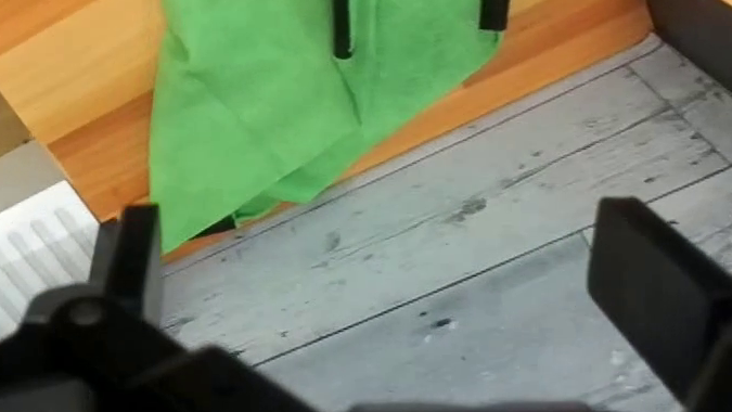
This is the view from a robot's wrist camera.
Measured from the camera, point (528, 330) is 14 in away.
Depth comparison of point (461, 384) and point (419, 237): the farther is point (419, 237).
From point (394, 153) to the towel located at (247, 64) it is 4 in.
The distance between the lens and point (394, 153) is 19 in.
Point (163, 60) sits 17 in from the camera.
The towel located at (247, 64) is at a depth of 17 in.
